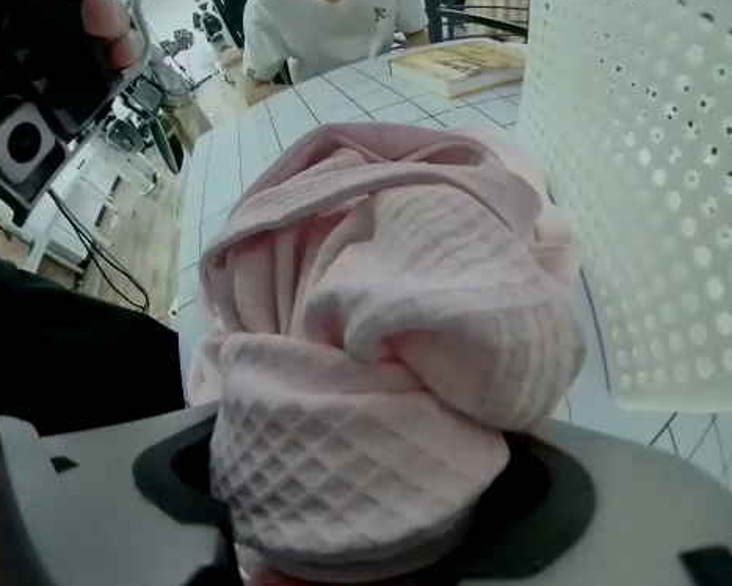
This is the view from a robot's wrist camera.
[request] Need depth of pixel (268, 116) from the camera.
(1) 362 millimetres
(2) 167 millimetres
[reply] (1) 362 millimetres
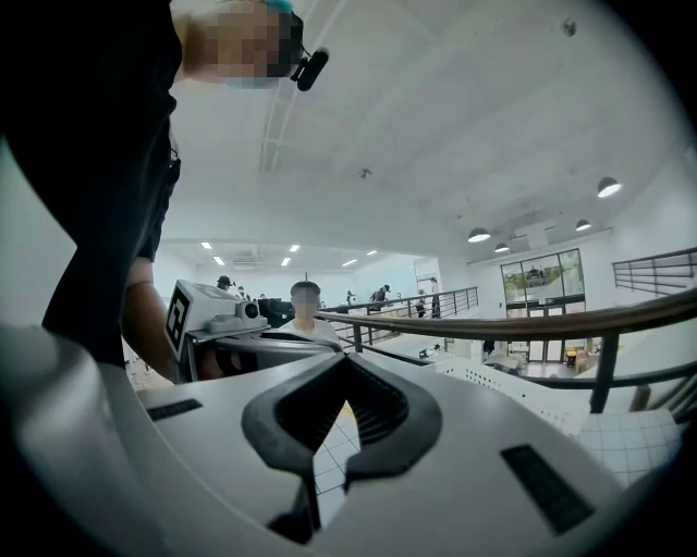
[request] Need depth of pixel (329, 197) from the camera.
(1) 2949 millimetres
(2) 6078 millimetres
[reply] (1) 2949 millimetres
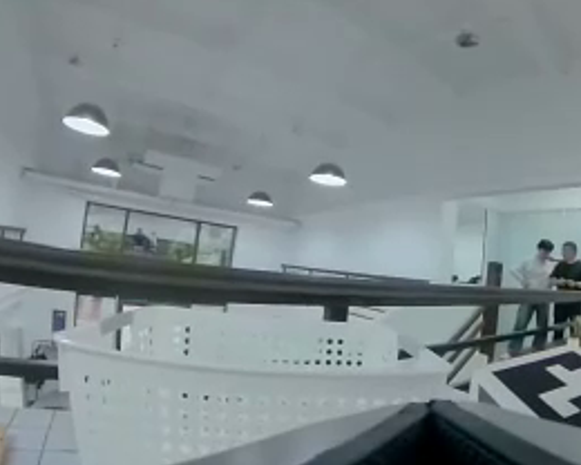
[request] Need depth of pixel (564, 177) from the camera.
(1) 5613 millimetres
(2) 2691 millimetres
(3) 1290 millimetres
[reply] (2) 2691 millimetres
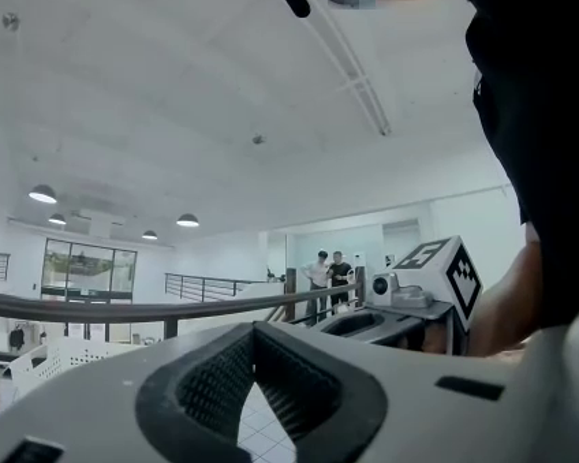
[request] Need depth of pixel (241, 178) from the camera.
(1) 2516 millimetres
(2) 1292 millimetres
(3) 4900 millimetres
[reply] (3) 4900 millimetres
